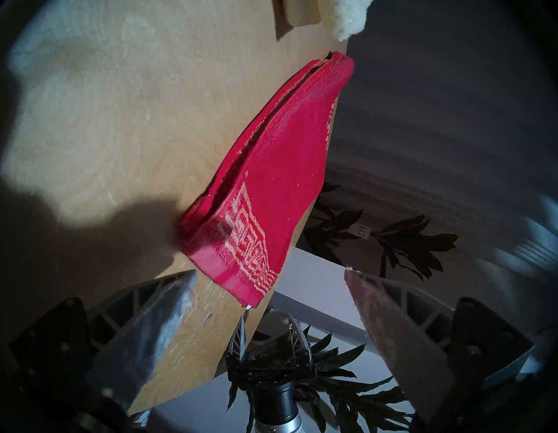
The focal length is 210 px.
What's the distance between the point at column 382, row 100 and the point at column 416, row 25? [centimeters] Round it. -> The distance is about 34 cm.
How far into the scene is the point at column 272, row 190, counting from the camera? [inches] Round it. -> Close to 9 in.
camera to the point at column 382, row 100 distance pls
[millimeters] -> Looks like 874 mm.
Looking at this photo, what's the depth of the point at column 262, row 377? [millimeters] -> 313 mm.
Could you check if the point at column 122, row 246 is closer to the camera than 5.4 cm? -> Nope.
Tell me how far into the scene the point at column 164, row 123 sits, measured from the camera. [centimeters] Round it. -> It's roughly 9 cm from the lens.
